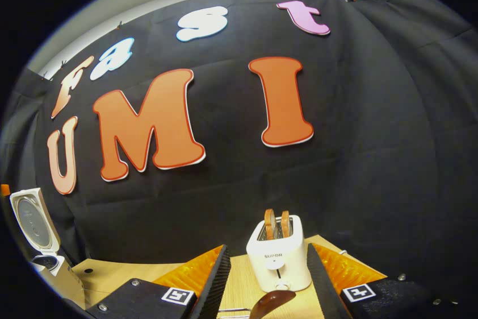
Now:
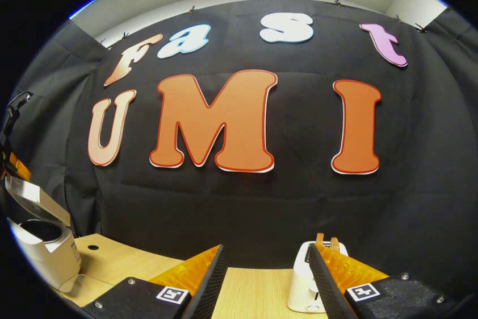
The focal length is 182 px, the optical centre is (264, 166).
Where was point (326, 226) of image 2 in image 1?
[277, 201]
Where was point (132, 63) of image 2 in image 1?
[70, 90]
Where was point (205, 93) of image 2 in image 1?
[133, 103]
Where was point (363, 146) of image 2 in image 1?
[291, 116]
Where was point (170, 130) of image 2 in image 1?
[110, 145]
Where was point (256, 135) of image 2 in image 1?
[183, 130]
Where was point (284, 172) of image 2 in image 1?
[218, 157]
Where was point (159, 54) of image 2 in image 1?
[92, 76]
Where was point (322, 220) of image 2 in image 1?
[271, 196]
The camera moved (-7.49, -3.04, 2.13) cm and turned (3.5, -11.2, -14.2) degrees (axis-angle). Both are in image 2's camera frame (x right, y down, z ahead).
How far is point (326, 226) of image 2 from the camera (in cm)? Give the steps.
Match in image 1: (277, 201)
Lens distortion: too large to triangulate
Depth by eye ≈ 48.9 cm
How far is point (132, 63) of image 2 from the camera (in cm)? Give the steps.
Match in image 1: (70, 90)
Lens distortion: too large to triangulate
Depth by eye ≈ 49.9 cm
